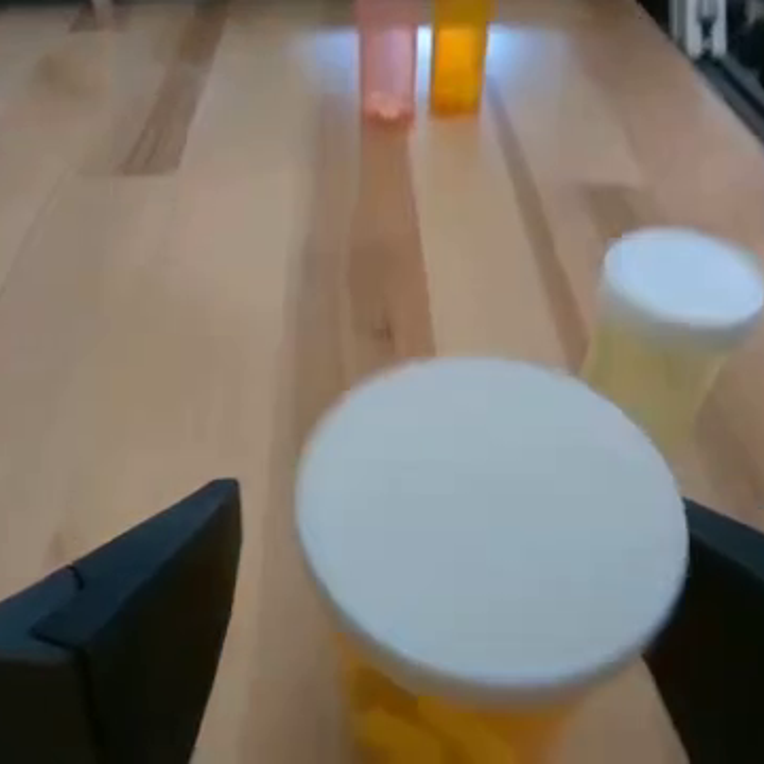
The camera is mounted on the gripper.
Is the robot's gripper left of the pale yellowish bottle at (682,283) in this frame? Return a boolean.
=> true
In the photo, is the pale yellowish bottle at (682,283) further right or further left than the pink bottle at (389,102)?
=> right
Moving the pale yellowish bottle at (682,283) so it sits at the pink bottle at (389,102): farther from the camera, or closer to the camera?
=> farther
